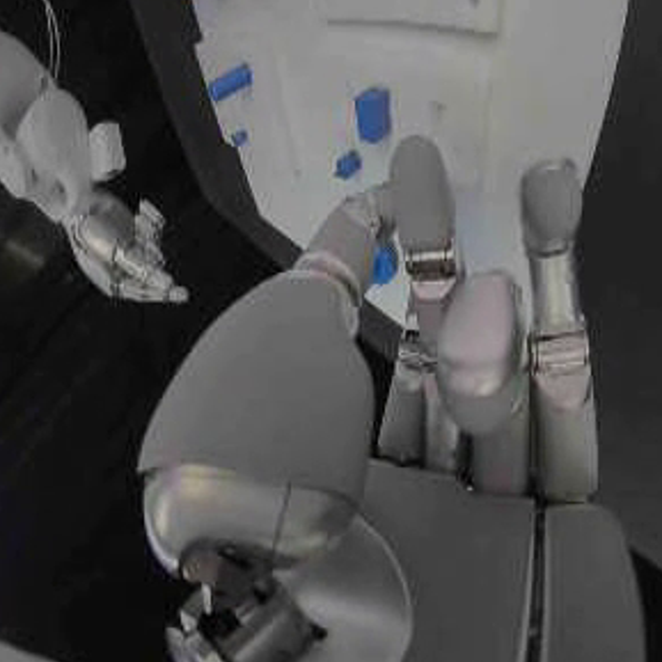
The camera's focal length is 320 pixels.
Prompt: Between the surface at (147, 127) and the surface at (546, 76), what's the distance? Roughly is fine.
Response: 1260 mm

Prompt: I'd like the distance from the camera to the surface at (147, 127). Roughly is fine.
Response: 948 mm

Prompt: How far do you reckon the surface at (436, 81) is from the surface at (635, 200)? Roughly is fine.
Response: 105 mm

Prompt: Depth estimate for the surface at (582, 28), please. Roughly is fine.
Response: 67 mm

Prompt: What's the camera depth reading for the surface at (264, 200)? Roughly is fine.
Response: 401 mm

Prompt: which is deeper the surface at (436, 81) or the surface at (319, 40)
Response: The surface at (319, 40)

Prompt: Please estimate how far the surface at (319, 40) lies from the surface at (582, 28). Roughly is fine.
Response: 153 mm

